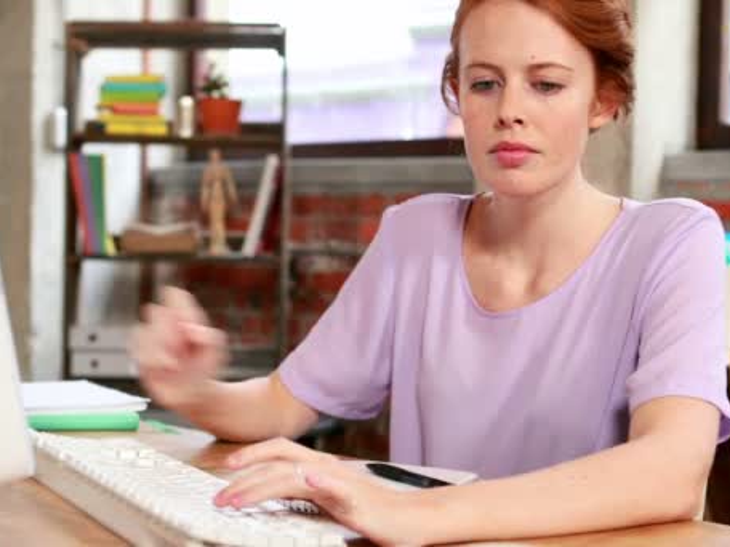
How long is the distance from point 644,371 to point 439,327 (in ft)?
1.11

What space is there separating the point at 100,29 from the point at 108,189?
68 centimetres

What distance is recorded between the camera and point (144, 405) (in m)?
1.50

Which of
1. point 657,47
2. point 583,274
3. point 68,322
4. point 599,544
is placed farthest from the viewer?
point 68,322

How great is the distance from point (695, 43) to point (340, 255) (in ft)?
4.14

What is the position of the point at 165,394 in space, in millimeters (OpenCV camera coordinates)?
(-220, 134, 1366)

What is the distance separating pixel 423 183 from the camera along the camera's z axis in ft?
12.3

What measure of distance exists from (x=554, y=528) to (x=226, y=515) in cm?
28

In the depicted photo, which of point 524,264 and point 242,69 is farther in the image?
point 242,69

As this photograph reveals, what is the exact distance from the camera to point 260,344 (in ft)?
13.7

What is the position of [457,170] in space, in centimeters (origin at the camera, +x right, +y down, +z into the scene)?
(27, -31, 368)

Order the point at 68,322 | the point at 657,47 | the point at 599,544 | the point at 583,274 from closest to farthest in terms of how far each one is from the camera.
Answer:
the point at 599,544 → the point at 583,274 → the point at 657,47 → the point at 68,322

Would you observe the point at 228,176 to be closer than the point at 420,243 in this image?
No

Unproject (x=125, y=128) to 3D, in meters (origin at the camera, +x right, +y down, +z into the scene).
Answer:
(-0.73, -0.44, 3.78)

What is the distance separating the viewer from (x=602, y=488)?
3.41 feet

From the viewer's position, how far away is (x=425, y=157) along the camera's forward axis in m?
3.90

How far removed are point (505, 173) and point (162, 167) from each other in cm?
324

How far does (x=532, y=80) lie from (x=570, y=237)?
8.1 inches

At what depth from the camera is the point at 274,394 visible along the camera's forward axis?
5.05 ft

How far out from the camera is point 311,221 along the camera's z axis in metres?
4.02

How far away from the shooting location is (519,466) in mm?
1472

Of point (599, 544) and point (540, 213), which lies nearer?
point (599, 544)

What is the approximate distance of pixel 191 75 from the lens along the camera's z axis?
4.60 meters
